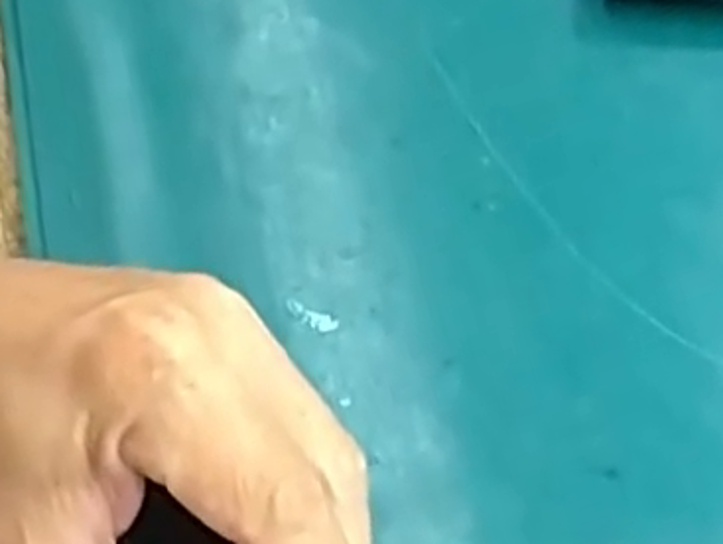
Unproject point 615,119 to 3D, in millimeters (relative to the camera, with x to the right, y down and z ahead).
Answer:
(78, -47, 372)

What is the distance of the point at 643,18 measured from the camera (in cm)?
38.5

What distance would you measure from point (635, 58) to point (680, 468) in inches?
5.16

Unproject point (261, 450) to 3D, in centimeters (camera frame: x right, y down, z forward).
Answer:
(-2.1, 3.7, 25.5)

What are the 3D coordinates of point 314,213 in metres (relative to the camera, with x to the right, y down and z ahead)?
(-0.014, -0.017, 0.354)

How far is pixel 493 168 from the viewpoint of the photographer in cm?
36.4

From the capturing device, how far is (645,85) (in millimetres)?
376

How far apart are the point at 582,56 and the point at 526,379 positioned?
0.111 metres

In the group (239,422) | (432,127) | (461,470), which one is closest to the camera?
(239,422)

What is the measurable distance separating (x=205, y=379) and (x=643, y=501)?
13.5 cm

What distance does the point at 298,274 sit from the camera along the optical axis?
346mm

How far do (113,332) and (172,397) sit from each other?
1.9cm

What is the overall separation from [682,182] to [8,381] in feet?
0.671

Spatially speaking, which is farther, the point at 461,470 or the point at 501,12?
the point at 501,12

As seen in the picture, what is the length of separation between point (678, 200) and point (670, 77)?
44 millimetres

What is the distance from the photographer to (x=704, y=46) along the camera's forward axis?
381 mm

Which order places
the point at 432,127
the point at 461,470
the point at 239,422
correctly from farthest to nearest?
the point at 432,127
the point at 461,470
the point at 239,422

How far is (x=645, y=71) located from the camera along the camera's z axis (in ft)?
1.243

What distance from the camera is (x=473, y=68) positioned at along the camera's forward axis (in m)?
0.378

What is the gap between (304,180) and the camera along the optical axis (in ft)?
1.176

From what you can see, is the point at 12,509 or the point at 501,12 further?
the point at 501,12

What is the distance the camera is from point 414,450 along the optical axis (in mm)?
330

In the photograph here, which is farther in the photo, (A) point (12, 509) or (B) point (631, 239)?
(B) point (631, 239)
